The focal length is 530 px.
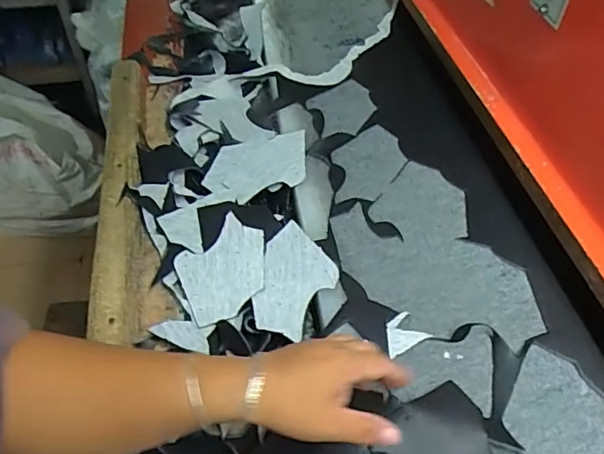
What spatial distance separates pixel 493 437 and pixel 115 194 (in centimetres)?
46.6

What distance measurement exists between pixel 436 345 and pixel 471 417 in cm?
7.4

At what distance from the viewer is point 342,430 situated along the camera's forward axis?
1.284 feet

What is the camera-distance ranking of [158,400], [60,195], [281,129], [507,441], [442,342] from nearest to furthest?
[158,400]
[507,441]
[442,342]
[281,129]
[60,195]

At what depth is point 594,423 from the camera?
0.475m

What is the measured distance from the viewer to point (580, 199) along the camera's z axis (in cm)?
54.8

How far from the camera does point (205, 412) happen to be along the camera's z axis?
385 mm

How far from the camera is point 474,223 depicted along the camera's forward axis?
2.581 ft

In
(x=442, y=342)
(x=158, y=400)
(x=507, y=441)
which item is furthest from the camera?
(x=442, y=342)

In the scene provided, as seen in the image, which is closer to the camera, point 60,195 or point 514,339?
point 514,339

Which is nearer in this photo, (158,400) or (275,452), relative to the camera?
(158,400)

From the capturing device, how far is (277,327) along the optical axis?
0.542 m

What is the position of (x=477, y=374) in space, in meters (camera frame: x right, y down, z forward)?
(0.166, 0.140, 0.503)

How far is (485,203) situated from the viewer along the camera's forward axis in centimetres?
78.3

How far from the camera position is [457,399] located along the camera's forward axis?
0.486 metres

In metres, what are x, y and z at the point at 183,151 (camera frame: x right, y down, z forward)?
(-0.155, -0.098, 0.693)

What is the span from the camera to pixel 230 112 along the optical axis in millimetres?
762

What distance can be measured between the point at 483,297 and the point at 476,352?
0.068 meters

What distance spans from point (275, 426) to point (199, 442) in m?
0.113

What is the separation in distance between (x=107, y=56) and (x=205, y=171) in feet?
1.874

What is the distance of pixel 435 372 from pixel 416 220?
0.196 m

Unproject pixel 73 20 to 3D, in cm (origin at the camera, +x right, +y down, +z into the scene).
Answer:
(-59.5, -53.8, 137.9)

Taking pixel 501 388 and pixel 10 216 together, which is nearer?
pixel 501 388
